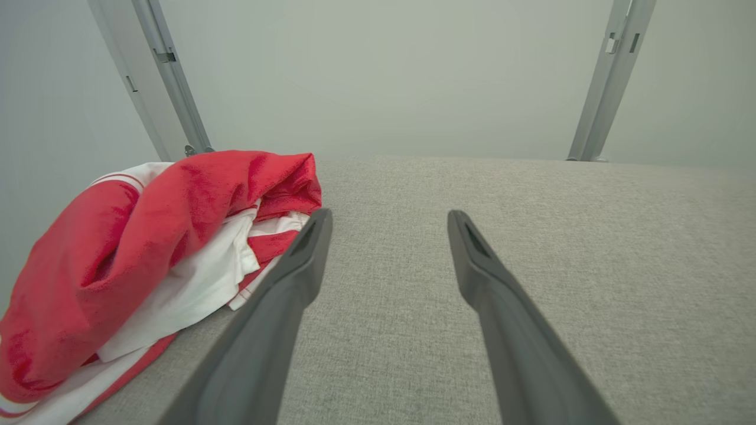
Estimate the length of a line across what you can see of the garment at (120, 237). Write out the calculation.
True size ≈ 12.1 cm
Edges: (87, 188), (182, 328)
Size in pixels = √((182 − 87)² + (328 − 188)²) = 169 px
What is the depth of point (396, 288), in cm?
22.1
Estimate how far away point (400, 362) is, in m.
0.177
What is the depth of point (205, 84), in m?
0.730
